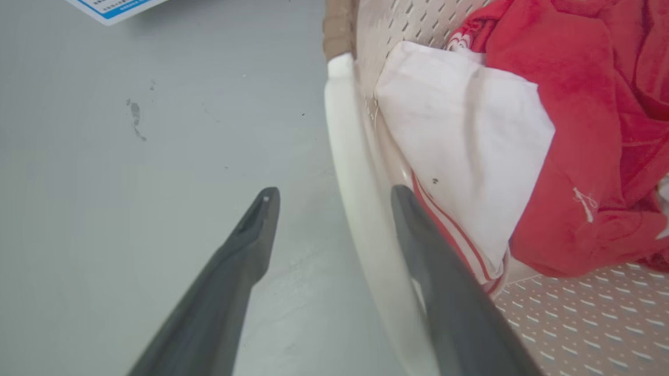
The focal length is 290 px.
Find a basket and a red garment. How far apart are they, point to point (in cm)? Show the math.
Basket: at (614, 326), depth ≈ 15.9 cm
Red garment: at (614, 50), depth ≈ 17.4 cm
Offset across the image ≈ 17.0 cm
Depth offset = 17.4 − 15.9 = 1.5 cm
Total distance = √(offset across the image² + depth offset²) = √(17.0² + 1.5²) = 17.1 cm
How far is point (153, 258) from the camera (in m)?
0.26
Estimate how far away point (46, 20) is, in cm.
29.3
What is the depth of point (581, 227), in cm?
16.9
